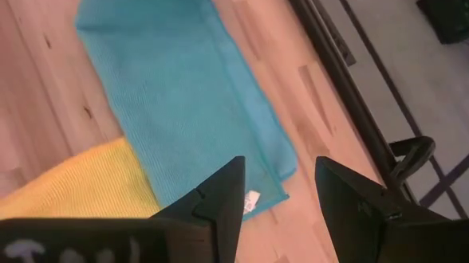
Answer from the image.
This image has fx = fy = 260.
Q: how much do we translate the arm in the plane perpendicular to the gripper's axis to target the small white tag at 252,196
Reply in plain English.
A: Jog 2 cm left and 11 cm down.
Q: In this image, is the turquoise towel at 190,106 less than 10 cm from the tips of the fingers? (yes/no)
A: no
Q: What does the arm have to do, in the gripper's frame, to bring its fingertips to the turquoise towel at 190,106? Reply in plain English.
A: The gripper should go 8 cm left, 3 cm down and 17 cm forward.
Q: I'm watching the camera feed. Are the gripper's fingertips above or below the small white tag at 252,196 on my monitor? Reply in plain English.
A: In the shot, the gripper's fingertips are above the small white tag at 252,196.
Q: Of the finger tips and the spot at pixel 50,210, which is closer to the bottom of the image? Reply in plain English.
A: The spot at pixel 50,210 is nearer the bottom of the image than the finger tips.
